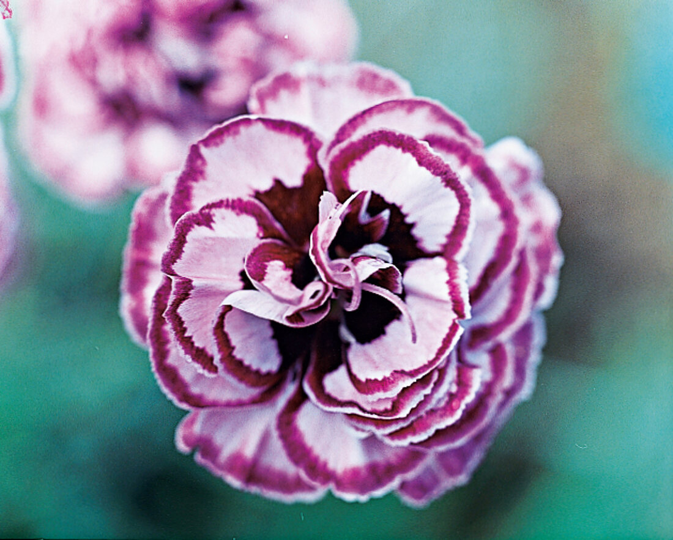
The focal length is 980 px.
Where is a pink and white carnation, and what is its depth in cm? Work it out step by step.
Location: (343, 288)
Opposite edges: (239, 487), (437, 103)
Size in pixels = sqrt((437 - 239)^2 + (487 - 103)^2) = 432 px
Real size: about 4.6 cm
Distance = focal length * real size / size in pixels = 980 * 4.6 / 432 = 10.4 cm
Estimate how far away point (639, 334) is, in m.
0.118
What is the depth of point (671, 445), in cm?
12.1
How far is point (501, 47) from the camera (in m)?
0.112
